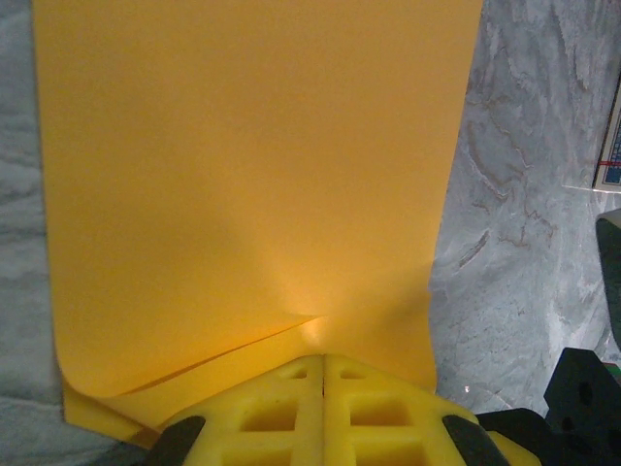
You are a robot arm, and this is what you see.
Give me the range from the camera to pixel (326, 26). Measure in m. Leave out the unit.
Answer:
0.073
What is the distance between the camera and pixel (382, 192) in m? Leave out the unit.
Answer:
0.096
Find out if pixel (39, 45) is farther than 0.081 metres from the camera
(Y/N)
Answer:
N
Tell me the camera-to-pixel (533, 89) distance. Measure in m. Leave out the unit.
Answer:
0.152
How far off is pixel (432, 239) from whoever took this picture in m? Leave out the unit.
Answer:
0.119
